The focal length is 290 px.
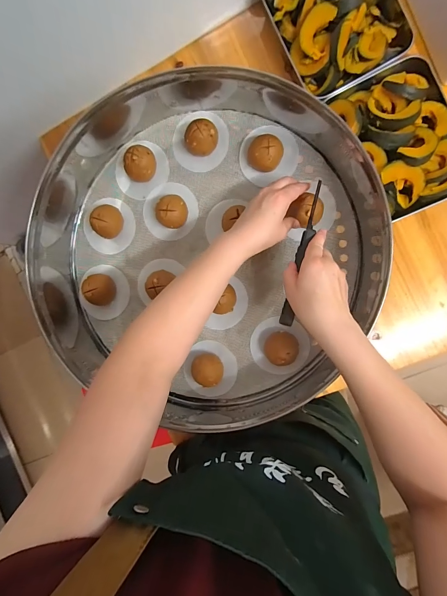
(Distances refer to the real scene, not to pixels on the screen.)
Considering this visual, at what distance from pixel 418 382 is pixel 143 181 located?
55.90 inches

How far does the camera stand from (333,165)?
462 millimetres

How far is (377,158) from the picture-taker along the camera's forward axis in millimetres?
485

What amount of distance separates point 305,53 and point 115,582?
0.739m

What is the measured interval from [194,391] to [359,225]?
39.4 cm

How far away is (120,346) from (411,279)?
1.792ft

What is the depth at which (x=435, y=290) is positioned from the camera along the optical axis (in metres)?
0.555

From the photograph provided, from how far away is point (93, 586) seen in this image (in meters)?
0.176

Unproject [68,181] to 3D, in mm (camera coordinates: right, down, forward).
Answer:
(-277, -208, 512)

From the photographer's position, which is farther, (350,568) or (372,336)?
(372,336)

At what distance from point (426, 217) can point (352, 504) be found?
50.6 centimetres

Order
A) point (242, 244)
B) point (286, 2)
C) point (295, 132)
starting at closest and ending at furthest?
1. point (242, 244)
2. point (295, 132)
3. point (286, 2)

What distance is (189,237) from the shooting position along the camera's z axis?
19.91 inches

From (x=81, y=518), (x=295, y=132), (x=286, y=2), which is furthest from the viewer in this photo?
(x=286, y=2)

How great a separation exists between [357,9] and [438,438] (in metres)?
0.644

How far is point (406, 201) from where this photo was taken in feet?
1.723

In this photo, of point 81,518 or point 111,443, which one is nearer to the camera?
point 81,518

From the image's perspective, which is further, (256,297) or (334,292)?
(256,297)

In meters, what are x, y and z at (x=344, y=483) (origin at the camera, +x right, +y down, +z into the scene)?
(0.143, 0.218, 0.337)

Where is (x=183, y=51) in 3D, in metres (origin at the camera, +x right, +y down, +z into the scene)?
(-0.081, -0.506, 0.588)

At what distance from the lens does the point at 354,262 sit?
470 millimetres

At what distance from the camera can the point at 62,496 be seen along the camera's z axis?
0.217 meters

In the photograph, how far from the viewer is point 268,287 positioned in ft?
1.613
